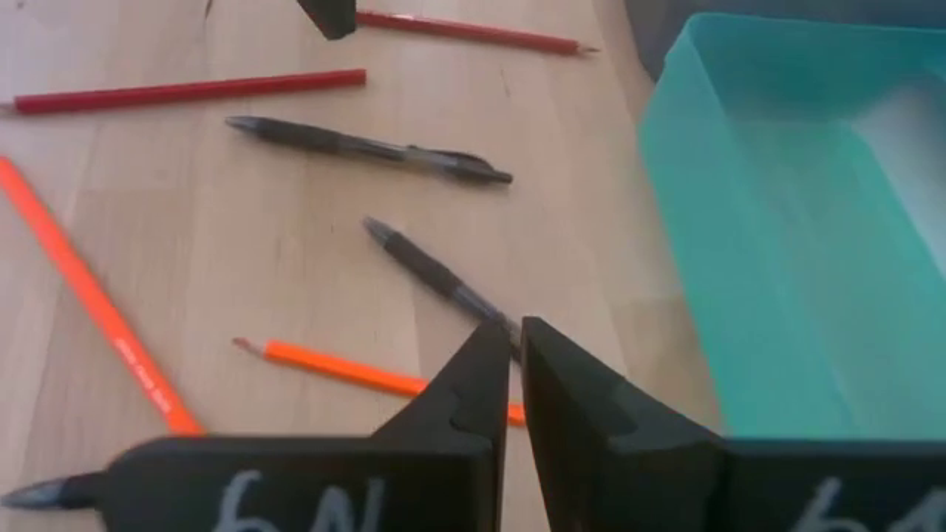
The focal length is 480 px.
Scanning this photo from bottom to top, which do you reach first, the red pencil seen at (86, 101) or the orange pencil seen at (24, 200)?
the orange pencil
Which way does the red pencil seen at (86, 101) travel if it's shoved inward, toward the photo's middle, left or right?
right
